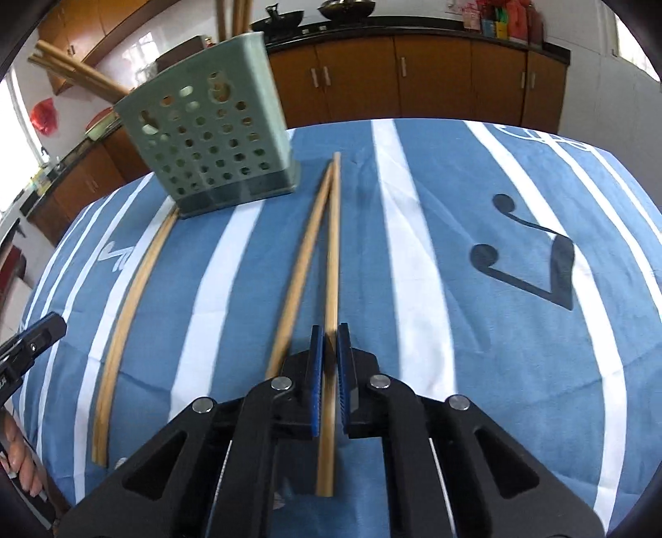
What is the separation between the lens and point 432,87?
99.8 cm

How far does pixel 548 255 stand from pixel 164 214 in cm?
37.4

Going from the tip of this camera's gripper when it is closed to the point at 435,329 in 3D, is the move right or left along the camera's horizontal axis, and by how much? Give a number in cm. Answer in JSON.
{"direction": "right", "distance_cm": 5.4}

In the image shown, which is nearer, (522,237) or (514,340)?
(514,340)

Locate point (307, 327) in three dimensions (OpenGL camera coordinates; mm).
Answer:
(-13, -32, -138)

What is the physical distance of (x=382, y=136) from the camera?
10.31 inches

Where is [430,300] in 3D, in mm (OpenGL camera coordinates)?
(55, -17, -134)

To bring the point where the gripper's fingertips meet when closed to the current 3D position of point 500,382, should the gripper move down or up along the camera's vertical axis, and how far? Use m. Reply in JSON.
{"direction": "down", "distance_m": 0.020}

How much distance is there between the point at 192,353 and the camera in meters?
0.14

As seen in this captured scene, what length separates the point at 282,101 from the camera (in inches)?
42.95

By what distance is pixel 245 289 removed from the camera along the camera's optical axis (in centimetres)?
16.1

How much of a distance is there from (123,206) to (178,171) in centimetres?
23.8

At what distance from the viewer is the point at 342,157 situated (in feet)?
0.80

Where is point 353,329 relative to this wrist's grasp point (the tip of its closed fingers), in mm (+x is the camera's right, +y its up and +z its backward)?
(11, 4, -4)

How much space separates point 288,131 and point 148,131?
0.20m

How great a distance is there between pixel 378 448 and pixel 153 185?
43.2 cm

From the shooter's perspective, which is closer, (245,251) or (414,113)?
(245,251)

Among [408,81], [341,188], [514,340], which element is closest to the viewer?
[514,340]

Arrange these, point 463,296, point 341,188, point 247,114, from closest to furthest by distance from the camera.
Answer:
point 463,296 → point 247,114 → point 341,188

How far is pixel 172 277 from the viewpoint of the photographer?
0.18 metres

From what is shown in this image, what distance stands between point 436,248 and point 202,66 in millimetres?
204

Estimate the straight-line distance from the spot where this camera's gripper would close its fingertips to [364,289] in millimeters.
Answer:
35

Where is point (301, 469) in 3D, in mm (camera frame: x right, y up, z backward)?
(-14, -93, -91)

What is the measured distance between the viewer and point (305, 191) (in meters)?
0.22

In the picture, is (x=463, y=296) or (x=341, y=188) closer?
(x=463, y=296)

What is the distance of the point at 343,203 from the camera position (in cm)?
19.7

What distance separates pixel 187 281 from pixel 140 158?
1.74m
